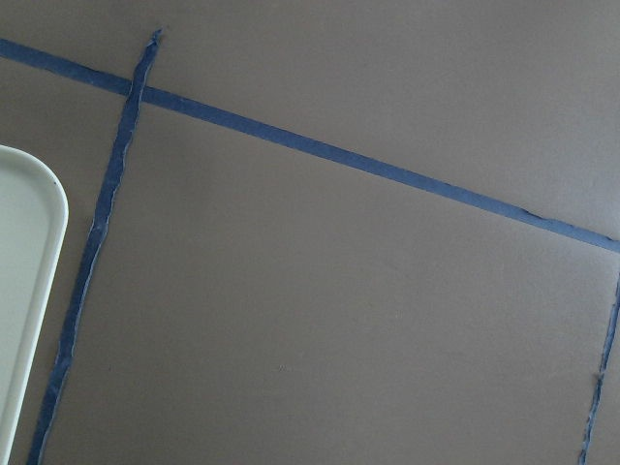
**Question:** In terms of distance from the camera, does pixel (272, 442) exceed pixel (46, 189)? Write 1 for yes and 0 for no.
**Answer:** 1

**Question:** What is the distance between the camera and pixel (591, 238)? In centimetres, please. Tell me briefly.
**Answer:** The depth is 36.8 cm.

**Question:** How far into the scene is pixel (392, 73), counting from the camera? In centimetres, please. Tell me briefly.
**Answer:** It's roughly 31.5 cm from the lens.

**Question:** At what distance from the camera does pixel (532, 379) appear? In centimetres, please. Tell me briefly.
**Answer:** Around 35.4 cm.

**Question:** Depth estimate for pixel (598, 363), please. In centimetres, please. Tell me briefly.
**Answer:** Roughly 37.3 cm from the viewpoint.

